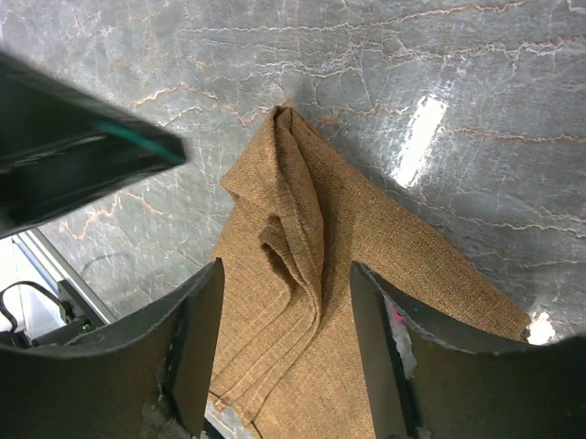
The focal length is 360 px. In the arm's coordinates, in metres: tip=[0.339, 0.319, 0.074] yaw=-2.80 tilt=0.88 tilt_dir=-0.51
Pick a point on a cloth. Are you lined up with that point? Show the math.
Cloth: pixel (308, 217)
Spot straight below the gripper: (344, 242)
Gap right in the picture ≈ -0.012 m
Gap up in the picture ≈ 0.015 m
Picture right, in the arm's axes = (cos(yaw), sin(yaw)) = (cos(-2.80), sin(-2.80)) = (-0.942, -0.335)
Picture up, in the arm's axes = (-sin(yaw), cos(yaw)) = (0.335, -0.942)
Move = gap right * picture right + gap up * picture up = -0.012 * (-0.942, -0.335) + 0.015 * (0.335, -0.942) = (0.016, -0.010) m
Target = tip + move = (0.339, 0.319) + (0.016, -0.010) = (0.355, 0.309) m
Distance to move = sqrt(0.016^2 + (-0.010)^2) = 0.019 m
Lined up (within 0.02 m)? 0.019 < 0.02, so yes
